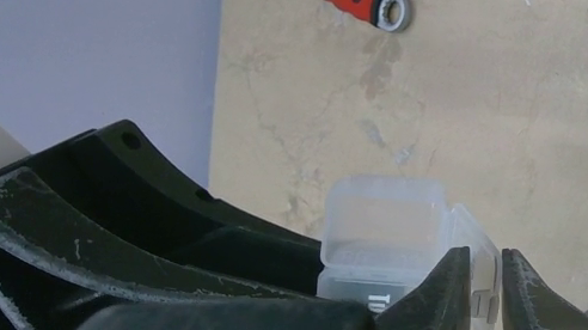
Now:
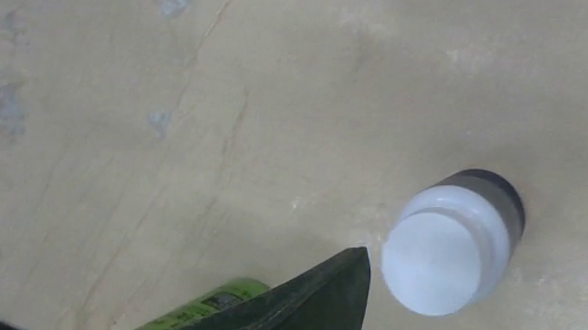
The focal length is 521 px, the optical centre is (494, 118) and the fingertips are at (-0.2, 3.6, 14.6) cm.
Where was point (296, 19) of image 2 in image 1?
[481, 159]
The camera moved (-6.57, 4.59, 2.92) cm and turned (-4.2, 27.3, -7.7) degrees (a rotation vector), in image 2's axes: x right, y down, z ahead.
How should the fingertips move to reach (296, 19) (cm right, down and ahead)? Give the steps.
Match in image 1: (481, 159)
Lens distortion: small
Corrected for the turn = (481, 159) rotated by (4.2, -27.3, 7.7) degrees = (206, 102)
Parallax in x = 206 - 296 = -90 px
Pixels from centre = 206 - 494 = -288 px
Depth = (focal length * move right - pixels from centre * move ahead) / parallax = (521 * (-6.57) - (-288) * 2.92) / (-90) = (-3422.97 - (-840.96)) / (-90) = -2582.01 / (-90) = 28.7 cm
Right of the camera = (x - centre x) * depth / focal length = (296 - 494) * 28.7 / 521 = -10.9 cm
Down from the camera = (y - centre y) * depth / focal length = (19 - 118) * 28.7 / 521 = -5.5 cm
Offset = (right, down, depth) - fingertips = (-10.9, -5.5, 28.7) - (-0.2, 3.6, 14.6) = (-10.7, -9.1, 14.1) cm
Between the fingers? no
